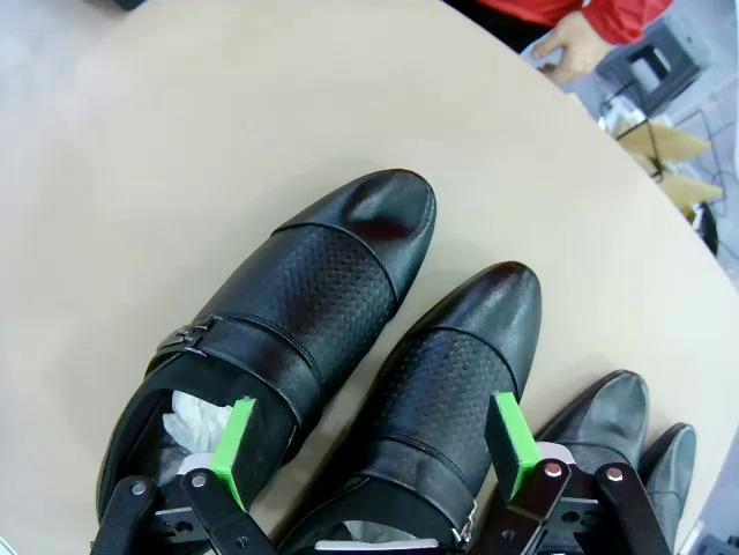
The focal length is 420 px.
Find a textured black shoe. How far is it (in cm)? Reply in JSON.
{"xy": [285, 330], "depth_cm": 18.7}
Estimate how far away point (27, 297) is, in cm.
22.6
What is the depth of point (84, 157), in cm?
24.8
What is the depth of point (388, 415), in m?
0.200
